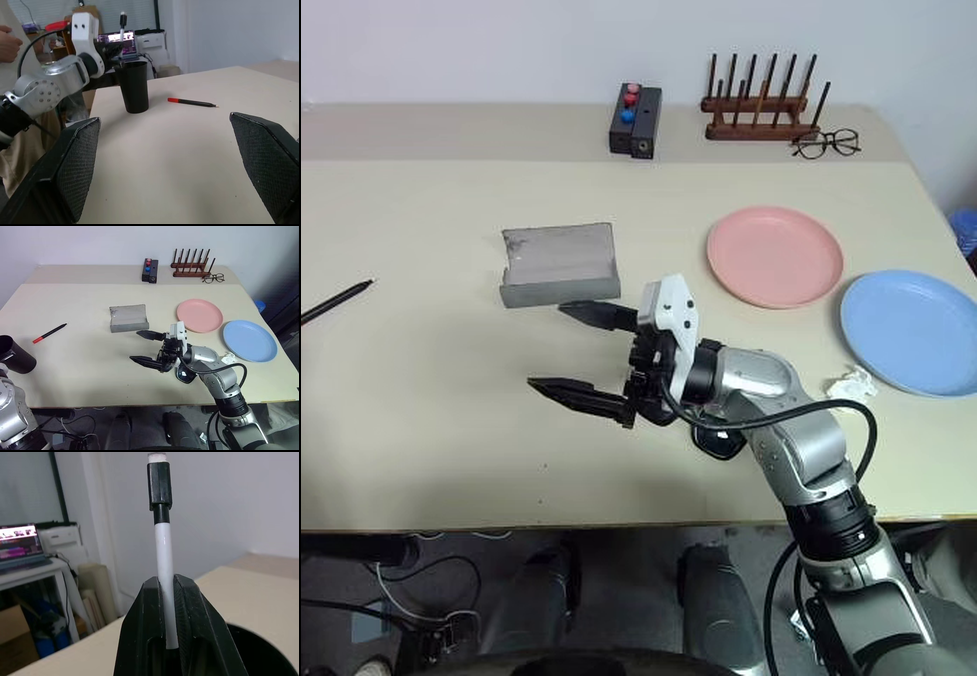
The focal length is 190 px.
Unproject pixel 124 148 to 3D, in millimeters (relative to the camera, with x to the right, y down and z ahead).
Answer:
(-39, 66, 327)

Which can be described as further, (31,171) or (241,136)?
(241,136)

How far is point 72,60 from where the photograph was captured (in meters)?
0.31

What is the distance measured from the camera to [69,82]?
30.6 cm

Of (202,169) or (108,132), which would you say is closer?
(202,169)

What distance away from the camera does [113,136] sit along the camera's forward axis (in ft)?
1.21

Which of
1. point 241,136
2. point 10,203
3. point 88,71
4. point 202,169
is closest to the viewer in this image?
point 10,203

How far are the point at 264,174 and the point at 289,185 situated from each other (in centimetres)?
1.2

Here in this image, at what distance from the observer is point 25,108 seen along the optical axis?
0.893 feet

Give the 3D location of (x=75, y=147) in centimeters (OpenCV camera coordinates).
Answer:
(-2.6, 1.3, 6.8)

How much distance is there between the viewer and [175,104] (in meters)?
0.48

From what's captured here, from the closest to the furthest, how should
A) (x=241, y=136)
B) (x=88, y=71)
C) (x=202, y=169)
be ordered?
(x=241, y=136), (x=202, y=169), (x=88, y=71)

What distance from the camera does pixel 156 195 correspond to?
0.23 meters

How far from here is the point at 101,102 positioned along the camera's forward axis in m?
0.56

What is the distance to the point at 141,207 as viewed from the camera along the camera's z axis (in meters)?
0.21

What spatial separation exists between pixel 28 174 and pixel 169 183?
21.1 centimetres

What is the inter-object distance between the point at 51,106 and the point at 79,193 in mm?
266

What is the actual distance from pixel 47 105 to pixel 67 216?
0.27 metres

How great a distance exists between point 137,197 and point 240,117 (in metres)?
0.18

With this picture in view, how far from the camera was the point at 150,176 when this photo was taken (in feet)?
0.85

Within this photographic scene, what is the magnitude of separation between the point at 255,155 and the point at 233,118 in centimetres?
2.5

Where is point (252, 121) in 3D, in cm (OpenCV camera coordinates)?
(4.7, 0.4, 8.0)
